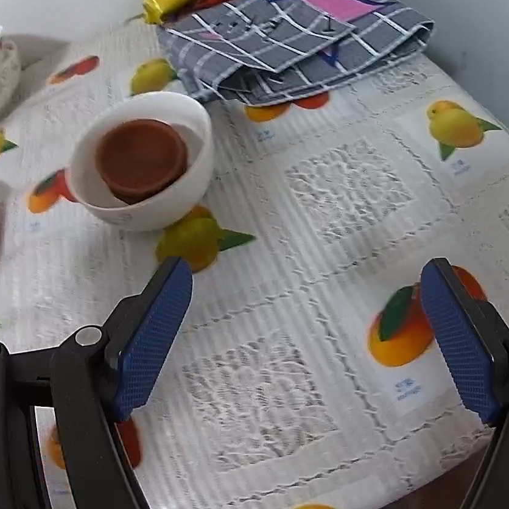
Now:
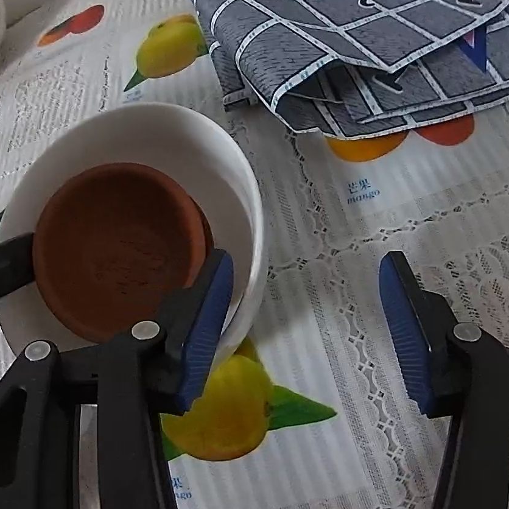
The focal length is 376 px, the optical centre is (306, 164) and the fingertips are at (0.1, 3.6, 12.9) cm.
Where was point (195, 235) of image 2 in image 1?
[179, 150]
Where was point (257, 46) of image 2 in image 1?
[205, 64]
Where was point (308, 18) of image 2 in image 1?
[233, 50]
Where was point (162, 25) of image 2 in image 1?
[144, 65]
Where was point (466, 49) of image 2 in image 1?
[324, 57]
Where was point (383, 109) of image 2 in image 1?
[273, 92]
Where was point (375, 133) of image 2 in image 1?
[268, 103]
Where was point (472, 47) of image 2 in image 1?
[328, 55]
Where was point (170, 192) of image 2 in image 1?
[166, 131]
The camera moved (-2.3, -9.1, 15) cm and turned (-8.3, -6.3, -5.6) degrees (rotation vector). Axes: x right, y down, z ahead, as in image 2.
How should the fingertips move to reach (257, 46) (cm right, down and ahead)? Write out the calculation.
Match in image 1: (205, 64)
Lens distortion: too large to triangulate
Estimated depth ≈ 16.2 cm
Right of the camera ≈ -2.2 cm
Down from the camera ≈ -5.3 cm
From the fingertips = (right, down, depth) − fingertips = (-2.2, -5.3, 16.2) − (0.1, 3.6, 12.9) = (-2.3, -8.9, 3.3) cm
Between the fingers? no
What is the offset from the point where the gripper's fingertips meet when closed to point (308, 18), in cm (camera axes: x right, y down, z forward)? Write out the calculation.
Match in image 1: (233, 50)
Lens distortion: too large to triangulate
Estimated depth ≈ 19.9 cm
Right of the camera ≈ 0.1 cm
Down from the camera ≈ -8.1 cm
From the fingertips = (right, down, depth) − fingertips = (0.1, -8.1, 19.9) − (0.1, 3.6, 12.9) = (0.0, -11.7, 7.0) cm
Between the fingers? no
